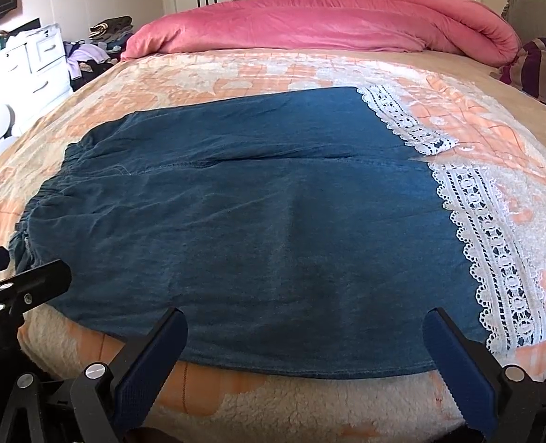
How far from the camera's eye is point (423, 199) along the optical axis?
0.761 ft

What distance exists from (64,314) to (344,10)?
1.030 m

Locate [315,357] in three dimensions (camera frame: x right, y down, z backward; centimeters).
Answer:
(2.4, 7.9, -15.2)

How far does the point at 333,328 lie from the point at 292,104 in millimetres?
328

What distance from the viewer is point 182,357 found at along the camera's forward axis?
163 mm

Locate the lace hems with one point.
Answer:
[499, 262]

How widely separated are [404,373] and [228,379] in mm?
107

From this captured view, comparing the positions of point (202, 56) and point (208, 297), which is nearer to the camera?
point (208, 297)

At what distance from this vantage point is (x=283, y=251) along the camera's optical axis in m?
0.204

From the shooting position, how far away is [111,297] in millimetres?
187

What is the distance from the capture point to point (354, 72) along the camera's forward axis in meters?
0.543

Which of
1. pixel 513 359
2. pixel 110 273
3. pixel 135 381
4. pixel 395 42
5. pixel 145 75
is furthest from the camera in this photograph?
pixel 395 42

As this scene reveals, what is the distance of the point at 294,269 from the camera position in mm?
190

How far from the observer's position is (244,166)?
0.279 metres

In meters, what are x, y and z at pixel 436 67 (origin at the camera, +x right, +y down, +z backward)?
(0.480, -0.480, -0.681)

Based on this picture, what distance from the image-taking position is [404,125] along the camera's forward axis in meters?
0.358

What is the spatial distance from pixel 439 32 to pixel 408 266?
1.202m

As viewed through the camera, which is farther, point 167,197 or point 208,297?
point 167,197
